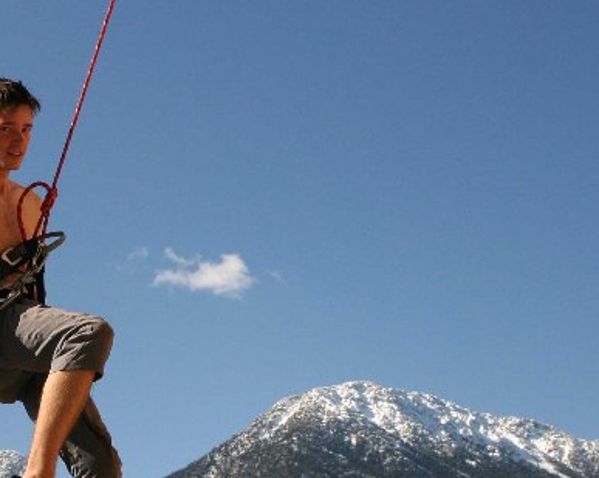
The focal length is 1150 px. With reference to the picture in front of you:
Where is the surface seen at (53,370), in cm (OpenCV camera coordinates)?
(-110, 59, 506)

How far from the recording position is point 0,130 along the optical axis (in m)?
5.52

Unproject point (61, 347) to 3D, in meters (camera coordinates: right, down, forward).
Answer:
(-1.07, 0.48, 5.09)

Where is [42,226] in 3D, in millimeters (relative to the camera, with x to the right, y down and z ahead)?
(-1295, -63, 5724)

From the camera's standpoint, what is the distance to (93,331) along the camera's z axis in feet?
16.6

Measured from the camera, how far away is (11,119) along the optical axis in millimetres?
5538

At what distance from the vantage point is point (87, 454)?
5534mm

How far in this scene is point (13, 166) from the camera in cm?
558

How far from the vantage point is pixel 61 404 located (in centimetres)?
498

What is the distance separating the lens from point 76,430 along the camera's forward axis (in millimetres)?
5514

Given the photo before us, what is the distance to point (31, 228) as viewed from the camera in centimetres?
576

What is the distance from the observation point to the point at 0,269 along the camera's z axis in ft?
18.0
